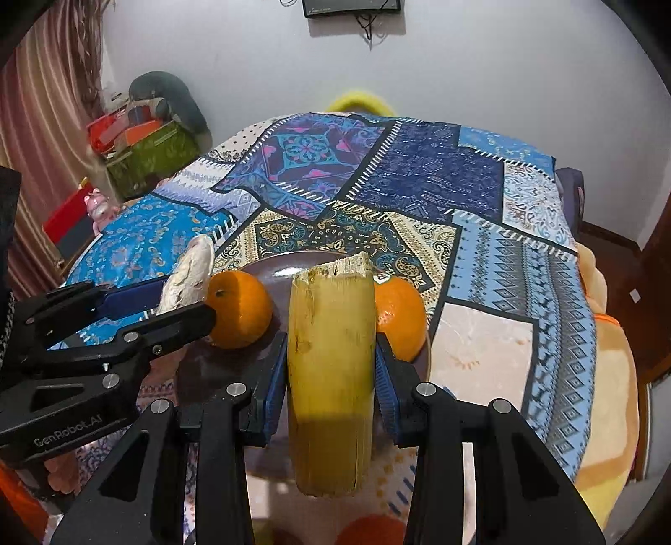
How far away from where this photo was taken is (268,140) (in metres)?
0.388

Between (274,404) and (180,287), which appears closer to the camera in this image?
(274,404)

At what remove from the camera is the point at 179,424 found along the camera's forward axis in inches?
2.38

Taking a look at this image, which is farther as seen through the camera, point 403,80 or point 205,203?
point 403,80

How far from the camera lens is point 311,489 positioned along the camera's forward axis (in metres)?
0.082

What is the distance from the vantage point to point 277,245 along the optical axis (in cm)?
28.0

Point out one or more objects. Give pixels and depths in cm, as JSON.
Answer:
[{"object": "wedge", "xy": [189, 281], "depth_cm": 12.4}, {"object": "cushion", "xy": [170, 96], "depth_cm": 94.3}]

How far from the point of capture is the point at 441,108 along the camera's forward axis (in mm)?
888

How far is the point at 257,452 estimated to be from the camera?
0.444 feet

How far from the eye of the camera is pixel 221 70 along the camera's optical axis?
94.0 cm

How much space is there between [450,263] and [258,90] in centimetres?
130.0

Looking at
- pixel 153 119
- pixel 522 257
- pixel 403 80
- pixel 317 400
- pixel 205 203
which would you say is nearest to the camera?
pixel 317 400

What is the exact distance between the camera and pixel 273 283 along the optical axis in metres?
0.231

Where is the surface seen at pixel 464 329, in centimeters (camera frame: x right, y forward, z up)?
(11.3, 19.0, -4.3)

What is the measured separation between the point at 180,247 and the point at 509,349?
36.3 cm

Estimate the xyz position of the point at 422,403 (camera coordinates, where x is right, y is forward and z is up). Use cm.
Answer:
(2.9, 6.9, -3.8)

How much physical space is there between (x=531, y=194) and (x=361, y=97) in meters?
0.989

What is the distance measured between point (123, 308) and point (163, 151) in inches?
56.11
